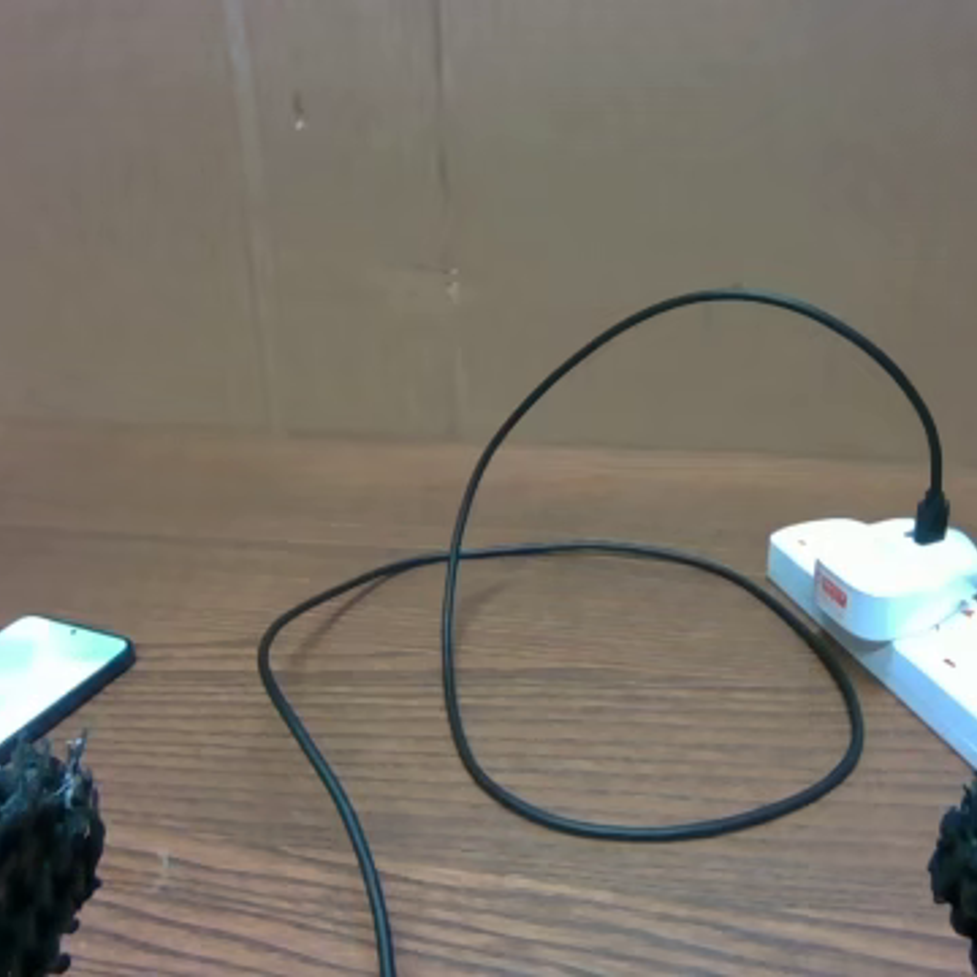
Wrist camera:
The straight-line distance between the gripper tips and the phone is 15 inches.
To center on the white adaptor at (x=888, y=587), the arm must translate right.
The forward distance from the fingertips along the tool axis to the white adaptor is 10 inches.
